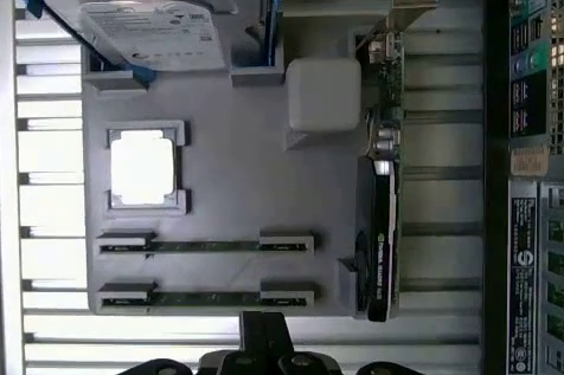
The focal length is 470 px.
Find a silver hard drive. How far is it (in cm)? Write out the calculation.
Position in the image: (151, 28)
Endpoints: (73, 25), (267, 6)
Size in the image = √((267 - 73)² + (25 - 6)²) = 195 px
Physical size ≈ 9.6 cm
Distance = focal length × physical size / size in the image = 470 × 9.6 / 195 = 23.1 cm
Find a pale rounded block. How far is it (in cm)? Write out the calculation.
Position in the image: (325, 95)
Endpoints: (288, 95), (360, 95)
Size in the image = 360 - 288 = 72 px
Physical size ≈ 2.8 cm
Distance = focal length × physical size / size in the image = 470 × 2.8 / 72 = 18.3 cm
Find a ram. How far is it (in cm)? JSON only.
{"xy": [205, 298], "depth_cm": 32.6}
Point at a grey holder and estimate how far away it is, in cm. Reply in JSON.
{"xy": [228, 201], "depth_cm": 32.6}
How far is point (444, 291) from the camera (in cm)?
32.9
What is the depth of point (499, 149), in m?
0.306
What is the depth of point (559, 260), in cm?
28.5
